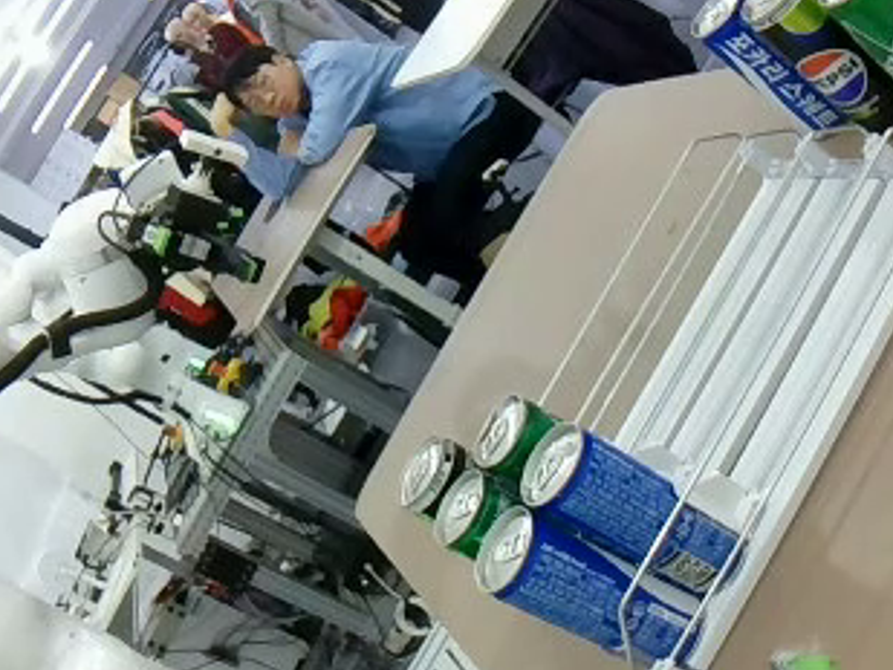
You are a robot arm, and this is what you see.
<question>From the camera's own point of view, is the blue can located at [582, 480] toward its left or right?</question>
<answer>Right.</answer>
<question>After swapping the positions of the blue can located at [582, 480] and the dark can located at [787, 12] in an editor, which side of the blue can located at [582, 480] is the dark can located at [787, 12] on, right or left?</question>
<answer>Left.</answer>
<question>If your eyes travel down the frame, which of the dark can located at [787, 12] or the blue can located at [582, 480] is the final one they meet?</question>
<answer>The blue can.</answer>
